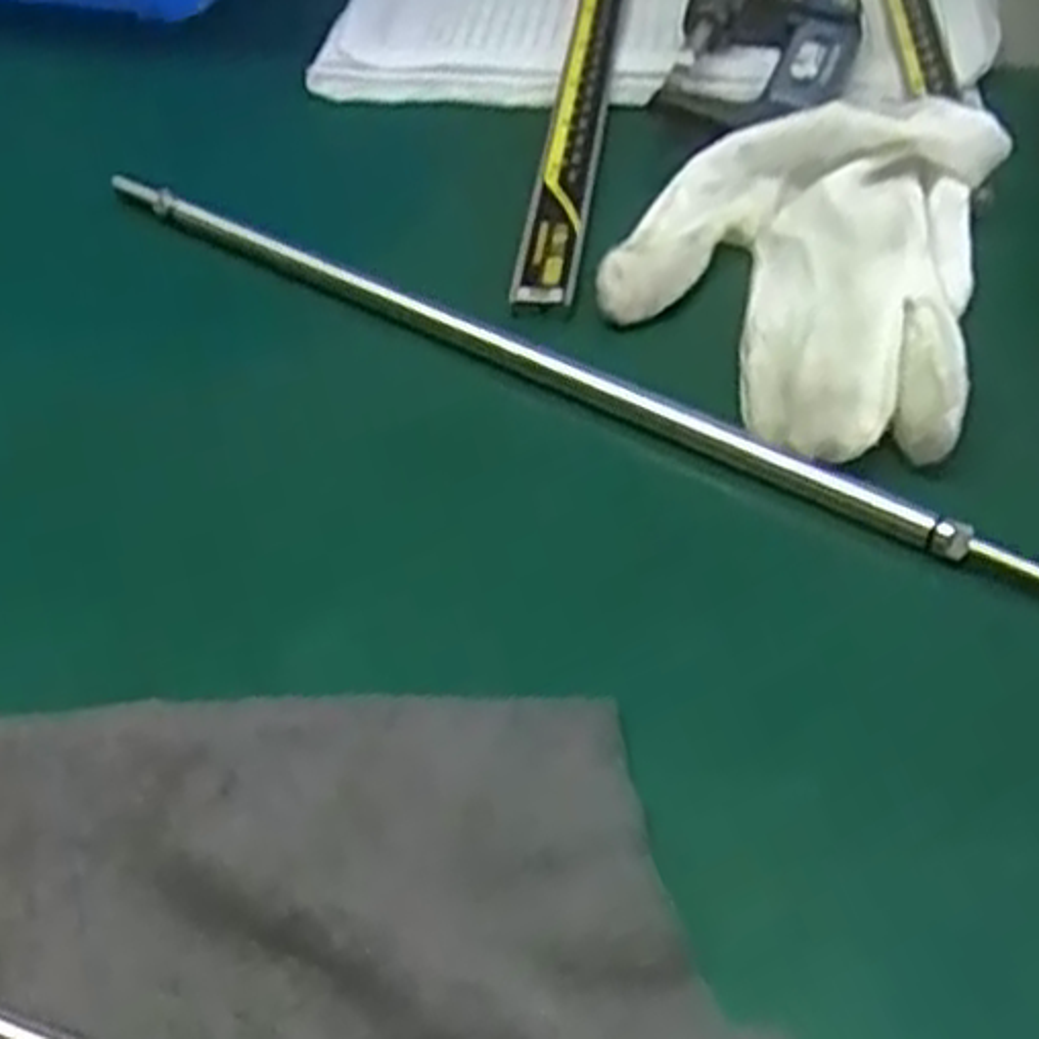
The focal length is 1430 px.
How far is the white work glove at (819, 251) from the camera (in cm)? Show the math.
Opposite edges: (595, 282), (972, 282)
Real size ≈ 9.3 cm
Size in pixels = 972 − 595 = 377 px
Depth = focal length × real size / size in pixels = 1430 × 9.3 / 377 = 35.3 cm
